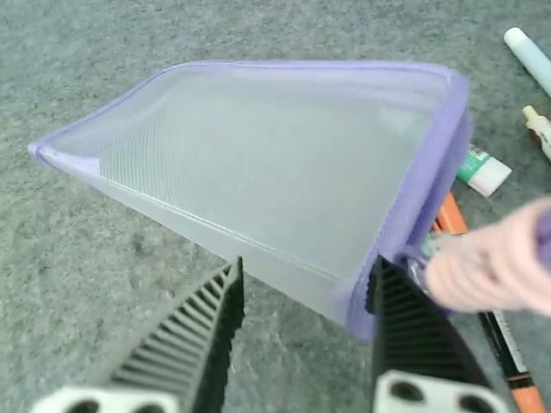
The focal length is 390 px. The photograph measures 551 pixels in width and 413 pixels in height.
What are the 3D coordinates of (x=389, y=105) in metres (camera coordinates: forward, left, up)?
(0.224, -0.067, 0.058)

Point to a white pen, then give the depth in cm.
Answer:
(527, 52), 25.7 cm

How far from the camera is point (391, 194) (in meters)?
0.201

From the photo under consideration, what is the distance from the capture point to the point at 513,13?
28.8cm

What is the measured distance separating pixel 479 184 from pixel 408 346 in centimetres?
16.2

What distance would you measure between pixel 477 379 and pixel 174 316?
2.67 inches

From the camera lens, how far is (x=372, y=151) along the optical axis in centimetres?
21.6

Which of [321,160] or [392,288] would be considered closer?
[392,288]

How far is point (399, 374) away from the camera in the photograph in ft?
0.252

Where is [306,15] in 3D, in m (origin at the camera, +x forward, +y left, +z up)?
(0.312, -0.027, 0.154)

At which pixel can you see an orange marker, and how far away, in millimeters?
(452,219), 209 millimeters

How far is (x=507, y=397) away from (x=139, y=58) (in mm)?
326

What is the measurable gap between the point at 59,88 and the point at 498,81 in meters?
0.321

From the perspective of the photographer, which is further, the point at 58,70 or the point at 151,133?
the point at 58,70

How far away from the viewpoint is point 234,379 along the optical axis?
0.641ft

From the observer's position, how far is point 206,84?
28.9 cm

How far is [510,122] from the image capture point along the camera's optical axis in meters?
0.245

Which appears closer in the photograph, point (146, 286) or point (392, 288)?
point (392, 288)

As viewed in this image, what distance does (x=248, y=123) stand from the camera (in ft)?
0.857

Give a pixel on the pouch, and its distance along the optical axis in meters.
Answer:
(259, 164), 0.243 meters
